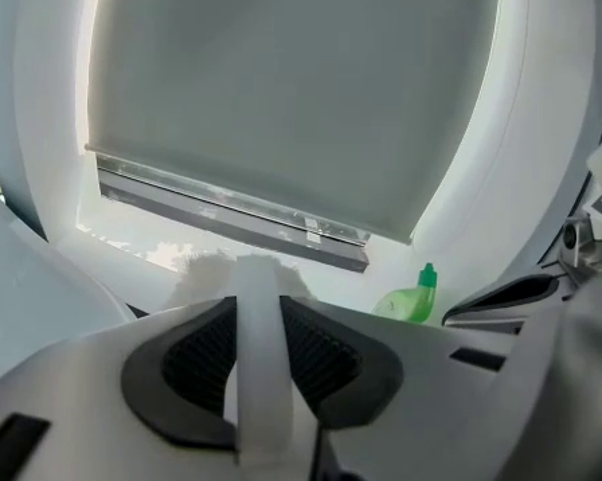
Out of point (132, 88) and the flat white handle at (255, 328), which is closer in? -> flat white handle at (255, 328)
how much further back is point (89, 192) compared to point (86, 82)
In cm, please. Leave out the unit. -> 15.0
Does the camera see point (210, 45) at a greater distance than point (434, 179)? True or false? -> false
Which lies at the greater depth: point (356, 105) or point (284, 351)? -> point (356, 105)
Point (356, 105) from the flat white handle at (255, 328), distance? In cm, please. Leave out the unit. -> 32.7
